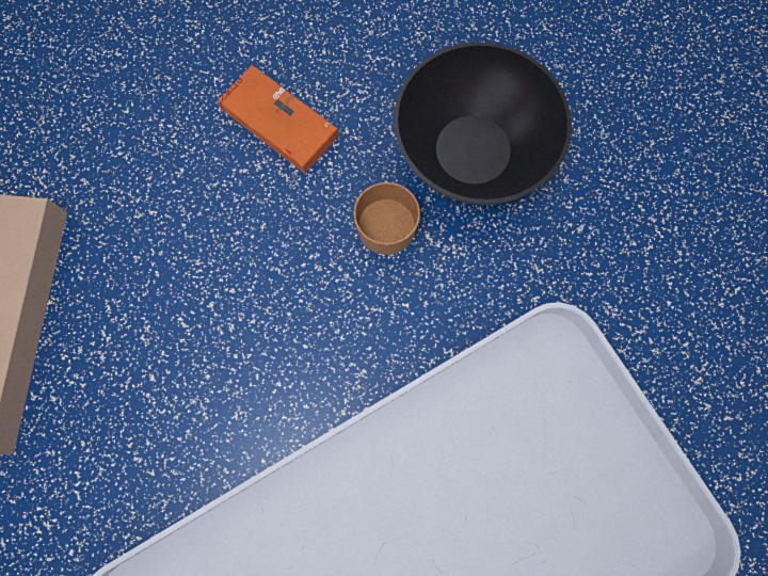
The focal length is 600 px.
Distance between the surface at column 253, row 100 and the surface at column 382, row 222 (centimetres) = 12.3
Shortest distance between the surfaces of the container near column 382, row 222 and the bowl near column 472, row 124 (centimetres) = 1.1
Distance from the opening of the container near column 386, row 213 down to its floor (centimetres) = 2.3
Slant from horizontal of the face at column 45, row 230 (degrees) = 89
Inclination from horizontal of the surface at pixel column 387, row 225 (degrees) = 0
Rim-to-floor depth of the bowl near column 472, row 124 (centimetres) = 4.0
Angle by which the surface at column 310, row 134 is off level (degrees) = 0
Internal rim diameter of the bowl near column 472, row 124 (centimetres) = 10.6
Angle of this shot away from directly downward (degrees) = 14
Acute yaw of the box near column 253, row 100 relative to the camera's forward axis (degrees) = 51
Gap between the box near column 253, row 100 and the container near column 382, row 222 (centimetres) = 4.7
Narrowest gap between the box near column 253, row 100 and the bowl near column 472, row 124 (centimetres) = 4.7
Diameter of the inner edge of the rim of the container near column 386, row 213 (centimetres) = 4.0
